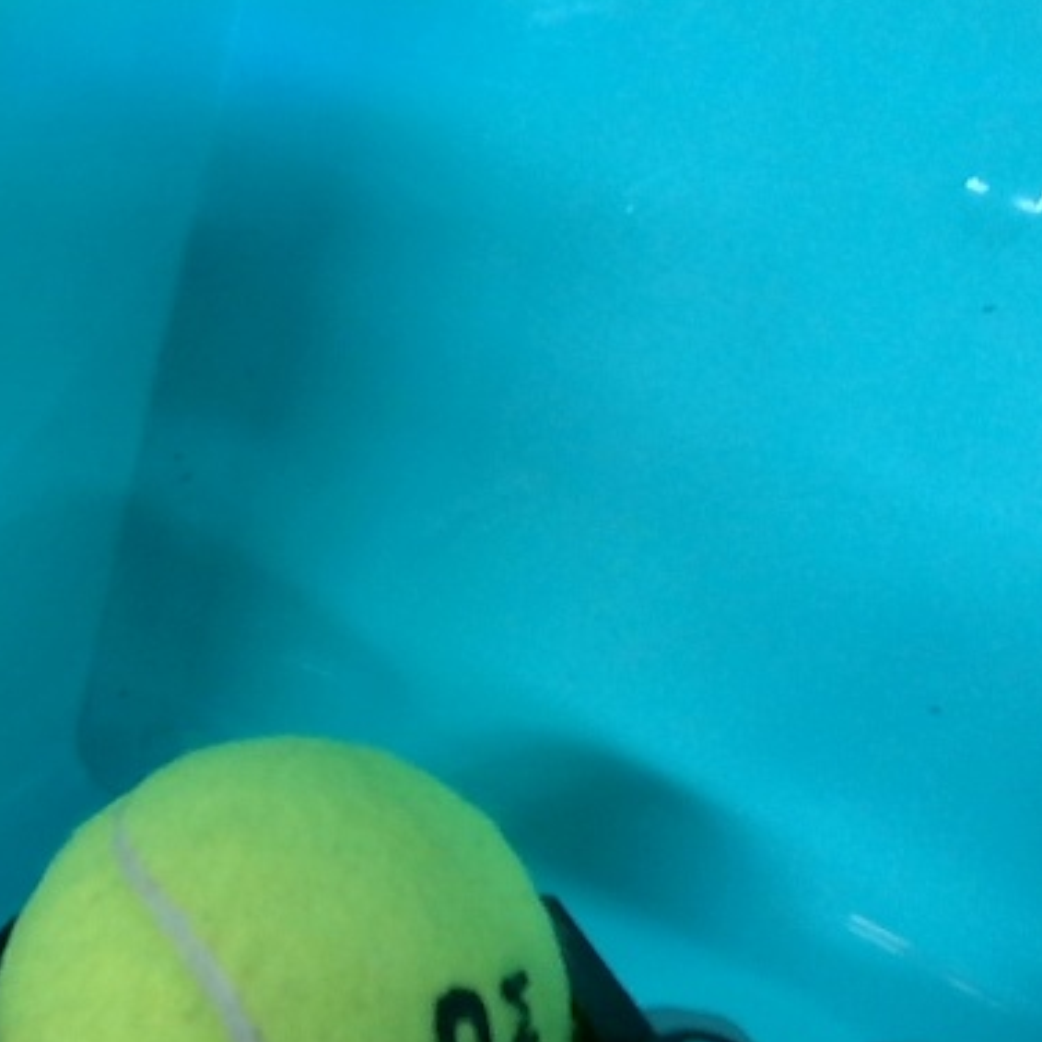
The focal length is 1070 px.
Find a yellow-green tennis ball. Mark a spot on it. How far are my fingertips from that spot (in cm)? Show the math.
Where the fingertips would meet: at (309, 932), depth: about 16.4 cm
Yellow-green tennis ball: at (283, 982), depth: about 9.3 cm
Ahead = object depth - fingertip depth = 9.3 - 16.4 = -7.1 cm
Right of the fingertips: about 0.2 cm
Down from the fingertips: about -2.2 cm
Straight-line distance = sqrt(ahead^2 + right^2 + down^2) = sqrt((-7.1)^2 + 0.2^2 + (-2.2)^2) = 7.4 cm
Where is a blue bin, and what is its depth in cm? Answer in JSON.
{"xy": [614, 346], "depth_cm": 15.8}
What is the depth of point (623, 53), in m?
0.15
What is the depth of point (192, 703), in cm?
20.2
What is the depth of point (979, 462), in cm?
14.4
